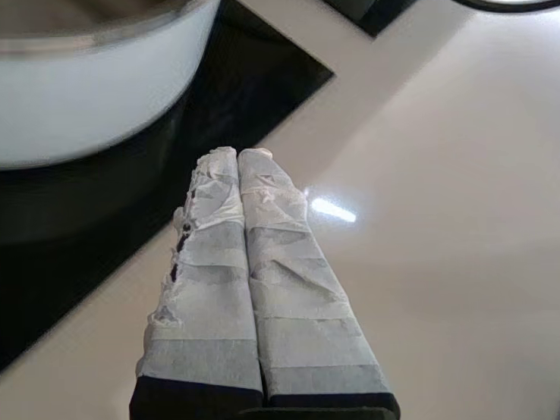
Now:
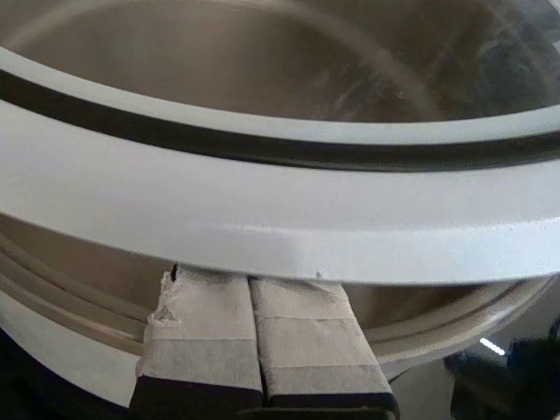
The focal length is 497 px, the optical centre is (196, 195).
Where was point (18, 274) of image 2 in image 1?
out of view
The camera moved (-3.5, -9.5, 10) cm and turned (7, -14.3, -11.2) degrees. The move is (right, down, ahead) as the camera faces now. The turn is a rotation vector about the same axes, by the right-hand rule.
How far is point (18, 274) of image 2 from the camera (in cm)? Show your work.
Match in image 1: out of view, so can't triangulate
Estimated depth ≈ 13.6 cm
